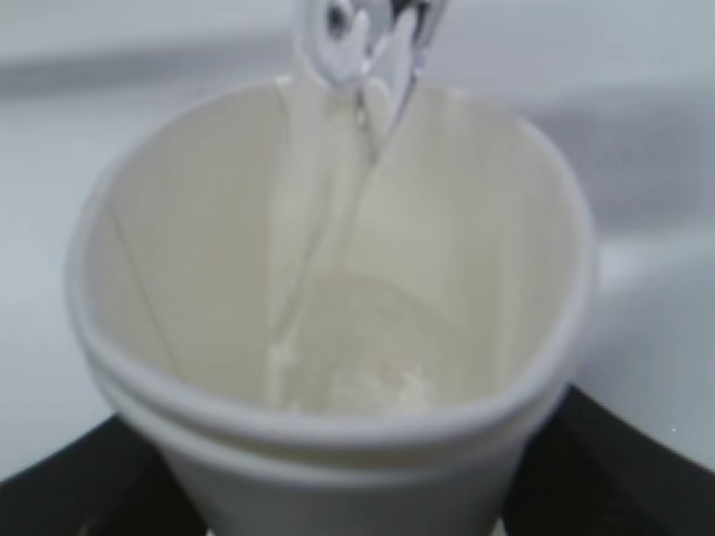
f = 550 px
* **more remote of the spot at pixel (191, 67) and the spot at pixel (183, 518):** the spot at pixel (191, 67)
* **more remote of the spot at pixel (506, 495) and the spot at pixel (610, 64):** the spot at pixel (610, 64)
* **more remote of the spot at pixel (172, 472) and the spot at pixel (629, 46):** the spot at pixel (629, 46)
* **the spot at pixel (574, 516) distance from viewpoint:** 7 cm
* **3D dist the spot at pixel (574, 516) to the spot at pixel (183, 518):** 6 cm
* **the spot at pixel (610, 64) → the spot at pixel (172, 472) length:** 40 cm
